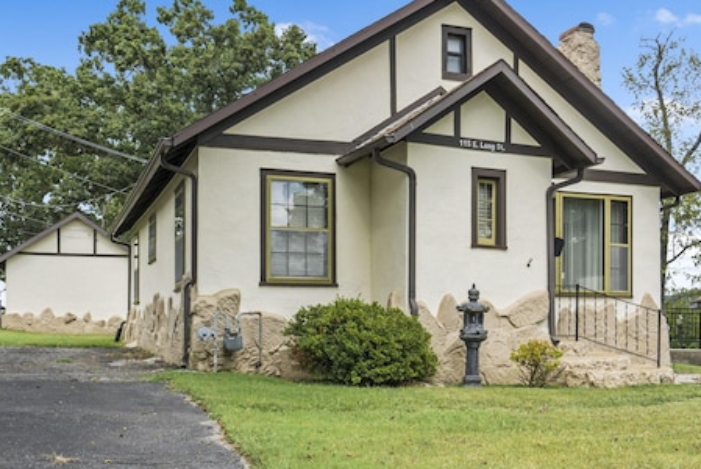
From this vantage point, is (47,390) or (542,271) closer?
(47,390)

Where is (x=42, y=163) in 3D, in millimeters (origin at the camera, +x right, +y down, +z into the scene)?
(-13035, -3008, 35464)

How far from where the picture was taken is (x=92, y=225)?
29667 millimetres

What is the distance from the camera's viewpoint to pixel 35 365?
13.6 m

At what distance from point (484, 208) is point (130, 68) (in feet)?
84.0

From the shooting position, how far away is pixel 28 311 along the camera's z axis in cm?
2937

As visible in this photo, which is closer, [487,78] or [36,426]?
[36,426]

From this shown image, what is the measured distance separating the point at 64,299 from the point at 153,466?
25.2m

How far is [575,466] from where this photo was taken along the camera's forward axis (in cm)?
584

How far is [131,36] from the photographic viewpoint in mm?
34133

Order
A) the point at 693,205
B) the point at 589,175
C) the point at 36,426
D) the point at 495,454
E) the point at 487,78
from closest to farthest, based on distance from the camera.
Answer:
1. the point at 495,454
2. the point at 36,426
3. the point at 487,78
4. the point at 589,175
5. the point at 693,205

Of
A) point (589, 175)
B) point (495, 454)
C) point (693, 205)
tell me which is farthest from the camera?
point (693, 205)

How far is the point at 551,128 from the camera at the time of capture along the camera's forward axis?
1266 centimetres

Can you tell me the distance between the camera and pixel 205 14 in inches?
1338

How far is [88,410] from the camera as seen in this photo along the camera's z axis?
840cm

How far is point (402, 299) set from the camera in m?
12.0

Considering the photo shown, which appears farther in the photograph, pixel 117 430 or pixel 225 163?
pixel 225 163

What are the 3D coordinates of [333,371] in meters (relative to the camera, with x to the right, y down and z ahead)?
(-0.23, 1.83, 11.08)

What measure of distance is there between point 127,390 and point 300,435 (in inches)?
155

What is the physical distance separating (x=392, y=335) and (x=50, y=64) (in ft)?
99.0

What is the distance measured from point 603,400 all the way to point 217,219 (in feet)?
20.0

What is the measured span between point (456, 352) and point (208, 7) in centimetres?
2570

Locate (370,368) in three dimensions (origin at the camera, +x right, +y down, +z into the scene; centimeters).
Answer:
(27, 174, 1079)
